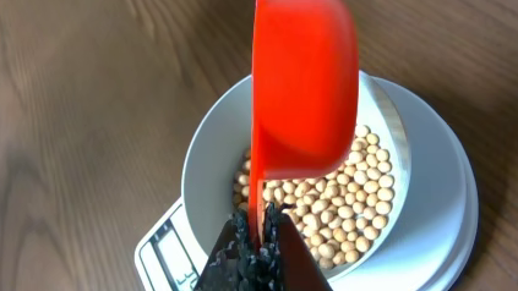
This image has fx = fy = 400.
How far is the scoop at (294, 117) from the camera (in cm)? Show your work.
True span ~ 2.7 cm
Endpoints: (252, 116), (355, 119)
Span in the image = sqrt((355 - 252)**2 + (119 - 116)**2) = 103 px
Distance = focal length * true span / span in the image = 400 * 2.7 / 103 = 10.5 cm
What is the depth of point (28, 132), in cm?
47.1
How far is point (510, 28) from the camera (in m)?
0.261
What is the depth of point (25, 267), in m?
0.370
